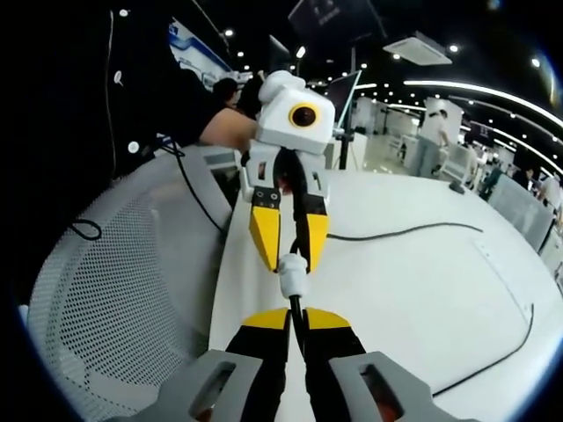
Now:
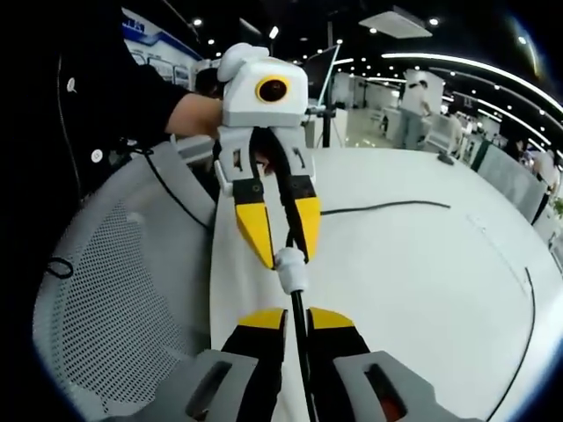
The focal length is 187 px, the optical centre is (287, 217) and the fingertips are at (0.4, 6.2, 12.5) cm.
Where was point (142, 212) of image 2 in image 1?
[159, 211]
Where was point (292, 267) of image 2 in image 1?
[293, 272]
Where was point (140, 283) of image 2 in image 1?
[149, 274]
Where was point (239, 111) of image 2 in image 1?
[272, 129]
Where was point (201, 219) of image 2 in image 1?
[217, 221]
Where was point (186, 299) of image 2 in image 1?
[191, 296]
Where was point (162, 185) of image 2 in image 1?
[187, 184]
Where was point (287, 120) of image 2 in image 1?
[312, 147]
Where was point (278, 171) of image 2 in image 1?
[295, 191]
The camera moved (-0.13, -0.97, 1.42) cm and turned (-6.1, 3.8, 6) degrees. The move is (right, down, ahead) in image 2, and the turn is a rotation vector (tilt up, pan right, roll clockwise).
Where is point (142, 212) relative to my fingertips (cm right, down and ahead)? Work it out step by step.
Match in image 1: (159, 211)
Lens distortion: too large to triangulate
Estimated depth ≈ 17.8 cm
Right of the camera ≈ -17.9 cm
Down from the camera ≈ -0.6 cm
Offset = (right, down, depth) − fingertips = (-17.9, -0.6, 17.8) − (0.4, 6.2, 12.5) = (-18.3, -6.8, 5.3) cm
Between the fingers? no
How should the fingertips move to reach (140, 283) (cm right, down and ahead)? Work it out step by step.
Match in image 1: (149, 274)
Lens distortion: too large to triangulate
Estimated depth ≈ 13.7 cm
Right of the camera ≈ -15.0 cm
Down from the camera ≈ 6.8 cm
Offset = (right, down, depth) − fingertips = (-15.0, 6.8, 13.7) − (0.4, 6.2, 12.5) = (-15.4, 0.6, 1.2) cm
Between the fingers? no
